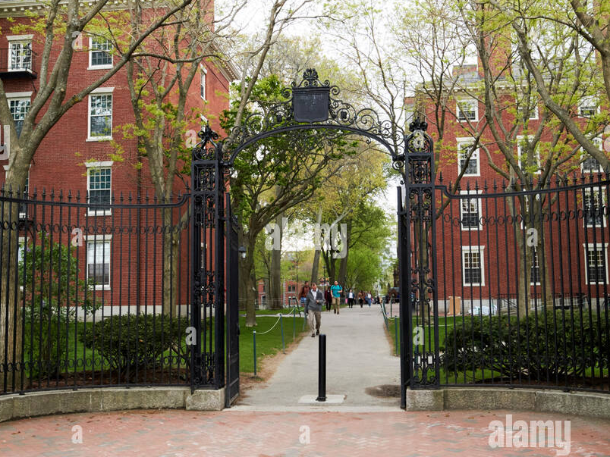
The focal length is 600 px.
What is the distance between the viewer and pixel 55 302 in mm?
10842

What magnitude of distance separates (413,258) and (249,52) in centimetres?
961

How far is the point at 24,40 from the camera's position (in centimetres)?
2760

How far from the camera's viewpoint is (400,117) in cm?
2206

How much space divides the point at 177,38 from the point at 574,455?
12.1m

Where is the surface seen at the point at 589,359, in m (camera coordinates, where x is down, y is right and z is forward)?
(1.86, 4.03, 8.43)

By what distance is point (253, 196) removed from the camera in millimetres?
23929

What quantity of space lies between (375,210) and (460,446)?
46.9 metres

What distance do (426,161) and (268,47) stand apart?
6033 millimetres

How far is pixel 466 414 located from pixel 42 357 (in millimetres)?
6710

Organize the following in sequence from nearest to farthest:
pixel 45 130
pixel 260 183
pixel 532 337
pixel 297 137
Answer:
pixel 532 337 < pixel 45 130 < pixel 297 137 < pixel 260 183

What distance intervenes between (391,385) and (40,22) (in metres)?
16.4

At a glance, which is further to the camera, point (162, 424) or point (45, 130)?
point (45, 130)

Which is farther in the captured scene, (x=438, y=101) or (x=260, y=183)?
(x=260, y=183)

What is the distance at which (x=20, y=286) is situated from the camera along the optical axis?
1194cm

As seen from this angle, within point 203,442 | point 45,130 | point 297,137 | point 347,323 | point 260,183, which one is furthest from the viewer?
point 347,323

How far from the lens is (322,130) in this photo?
779 inches

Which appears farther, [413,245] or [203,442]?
[413,245]

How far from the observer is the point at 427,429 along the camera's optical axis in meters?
7.92

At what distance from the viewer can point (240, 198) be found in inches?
866

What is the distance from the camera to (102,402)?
9401mm

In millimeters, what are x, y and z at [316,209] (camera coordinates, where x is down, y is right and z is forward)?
(-1146, 734, 37818)

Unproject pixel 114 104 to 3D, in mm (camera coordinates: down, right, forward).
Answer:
(-5508, -8558, 27614)
